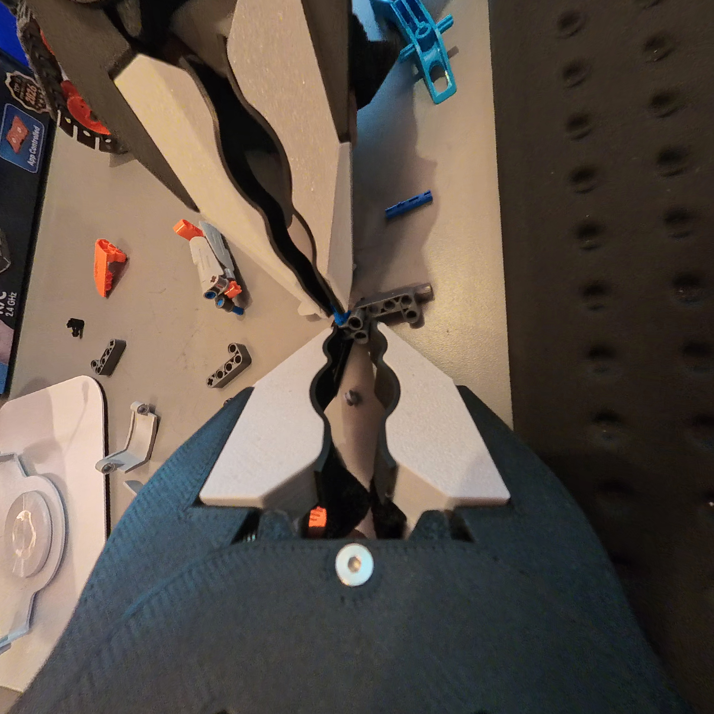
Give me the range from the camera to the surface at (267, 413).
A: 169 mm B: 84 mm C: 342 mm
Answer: B
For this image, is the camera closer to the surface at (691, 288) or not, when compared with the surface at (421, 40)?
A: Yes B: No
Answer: A
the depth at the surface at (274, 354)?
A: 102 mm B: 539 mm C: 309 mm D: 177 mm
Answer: D
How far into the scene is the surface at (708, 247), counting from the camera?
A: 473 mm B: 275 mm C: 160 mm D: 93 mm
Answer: D
